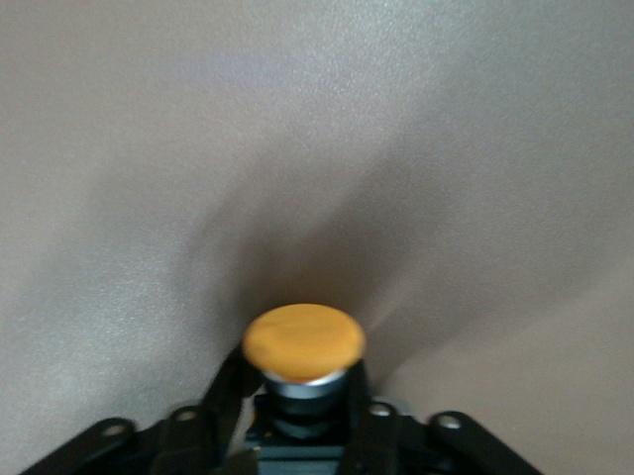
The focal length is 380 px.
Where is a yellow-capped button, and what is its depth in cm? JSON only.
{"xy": [302, 341], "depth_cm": 12.9}
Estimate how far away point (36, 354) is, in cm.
15.3
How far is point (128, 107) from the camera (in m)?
0.129
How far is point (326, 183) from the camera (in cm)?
13.6
